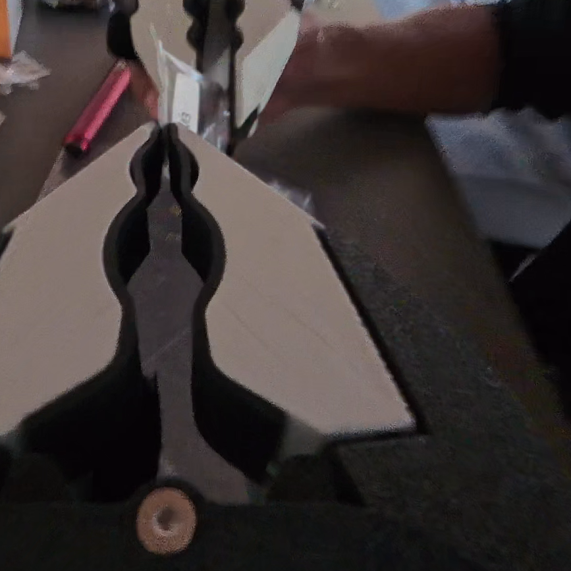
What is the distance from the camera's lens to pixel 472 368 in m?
0.082

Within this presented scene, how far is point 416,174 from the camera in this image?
0.419 meters

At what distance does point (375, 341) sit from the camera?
0.269 ft

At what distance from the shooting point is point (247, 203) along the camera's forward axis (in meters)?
0.101

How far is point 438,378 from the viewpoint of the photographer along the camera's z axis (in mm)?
79
